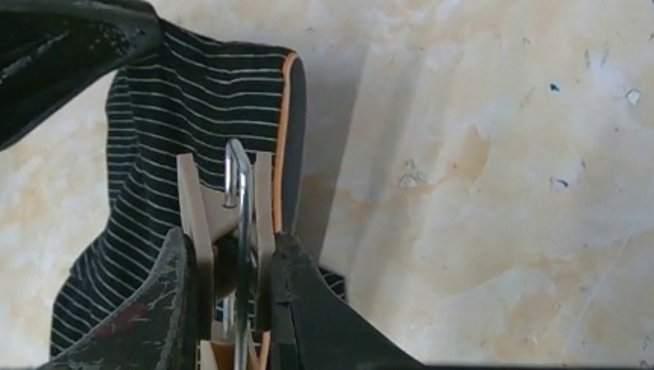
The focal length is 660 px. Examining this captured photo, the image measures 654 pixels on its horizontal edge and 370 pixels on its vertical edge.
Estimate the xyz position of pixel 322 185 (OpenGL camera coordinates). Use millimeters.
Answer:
(-3, 0, -287)

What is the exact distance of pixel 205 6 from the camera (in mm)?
366

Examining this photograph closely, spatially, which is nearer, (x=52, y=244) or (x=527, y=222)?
(x=527, y=222)

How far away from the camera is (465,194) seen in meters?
0.25

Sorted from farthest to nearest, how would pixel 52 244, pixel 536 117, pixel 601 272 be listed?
pixel 52 244 → pixel 536 117 → pixel 601 272

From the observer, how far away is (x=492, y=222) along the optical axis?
0.24m

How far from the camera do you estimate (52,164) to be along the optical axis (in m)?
0.43

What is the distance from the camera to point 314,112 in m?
0.30

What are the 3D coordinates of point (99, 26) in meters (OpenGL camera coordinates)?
(-0.079, 0.055, -0.221)

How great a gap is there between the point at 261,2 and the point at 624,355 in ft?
0.76

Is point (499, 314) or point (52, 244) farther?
point (52, 244)

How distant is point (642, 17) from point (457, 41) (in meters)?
0.07

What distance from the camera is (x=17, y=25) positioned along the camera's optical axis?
0.20 m

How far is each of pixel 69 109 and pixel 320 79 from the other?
0.22 metres

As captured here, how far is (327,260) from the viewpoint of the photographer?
10.90 inches

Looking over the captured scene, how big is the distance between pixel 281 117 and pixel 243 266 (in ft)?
0.36

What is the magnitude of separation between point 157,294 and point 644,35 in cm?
18.8

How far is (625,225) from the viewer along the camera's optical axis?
0.21m

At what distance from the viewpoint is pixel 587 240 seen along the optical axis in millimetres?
218

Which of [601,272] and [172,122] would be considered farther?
[172,122]

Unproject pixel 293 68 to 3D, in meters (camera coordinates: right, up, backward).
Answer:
(-0.012, 0.042, -0.233)

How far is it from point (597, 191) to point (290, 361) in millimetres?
166

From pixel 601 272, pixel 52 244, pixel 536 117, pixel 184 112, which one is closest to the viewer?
pixel 601 272
